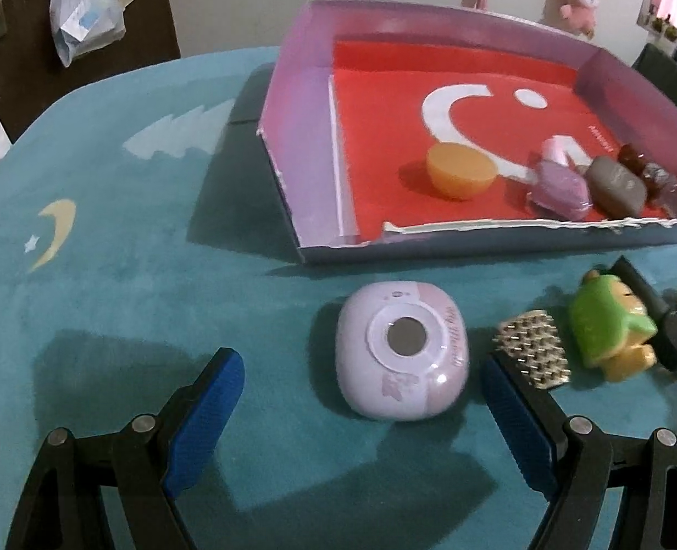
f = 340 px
Distance, the spot at (392, 4) to the spot at (518, 214) in m? Roughly is fine.
0.21

Could you figure out which of the spot at (82, 371) and the spot at (518, 214) is farther away?
spot at (518, 214)

Going by depth from the camera, is the spot at (541, 4) the nearer one relative to the spot at (392, 4)? (yes/no)
no

